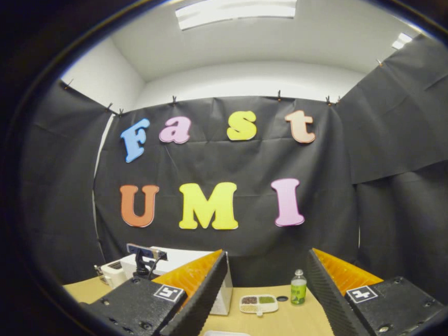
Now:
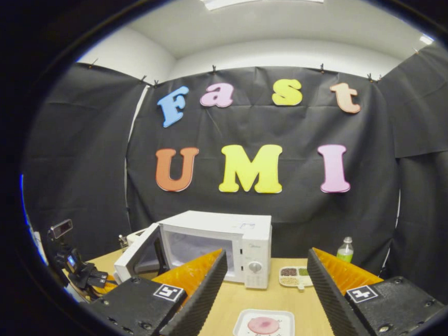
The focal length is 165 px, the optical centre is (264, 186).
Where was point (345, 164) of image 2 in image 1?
[299, 198]
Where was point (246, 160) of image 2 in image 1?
[203, 199]
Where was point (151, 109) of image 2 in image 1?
[115, 141]
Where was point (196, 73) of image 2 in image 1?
[158, 104]
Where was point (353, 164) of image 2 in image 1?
[307, 196]
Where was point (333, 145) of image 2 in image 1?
[286, 179]
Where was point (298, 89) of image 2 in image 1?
[253, 121]
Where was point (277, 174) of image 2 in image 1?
[233, 211]
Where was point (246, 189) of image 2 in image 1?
[205, 226]
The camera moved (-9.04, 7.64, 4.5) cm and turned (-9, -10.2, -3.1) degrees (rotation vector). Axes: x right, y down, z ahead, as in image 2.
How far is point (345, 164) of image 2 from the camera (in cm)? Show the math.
In image 1: (299, 198)
Lens distortion: too large to triangulate
Depth by eye ≈ 82.4 cm
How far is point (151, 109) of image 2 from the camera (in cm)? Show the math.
In image 1: (115, 141)
Lens distortion: too large to triangulate
Depth by eye ≈ 82.7 cm
